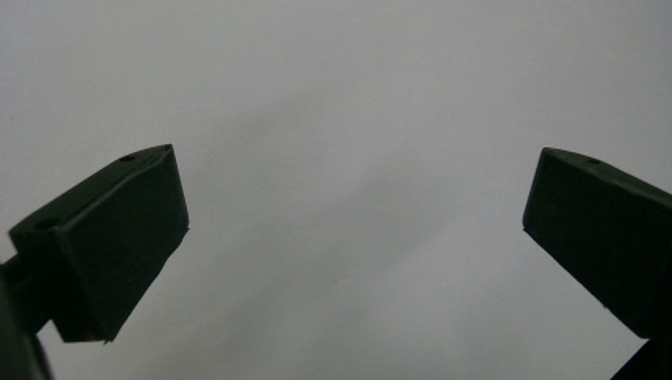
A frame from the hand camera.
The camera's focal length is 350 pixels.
Question: is the camera less than 7 cm away from point (385,323)
Answer: no

Question: what depth is point (189,30) at
Roughly is fine.
Answer: ~22 cm

Question: Does point (539,75) lie beyond 30 cm of the camera?
Answer: no

Question: Estimate the camera's range to point (346,75). Roughly is fine.
Answer: ~22 cm

Question: Estimate the depth separation of point (183,29) relative to point (330,323). Roughly is fine.
Answer: ~7 cm

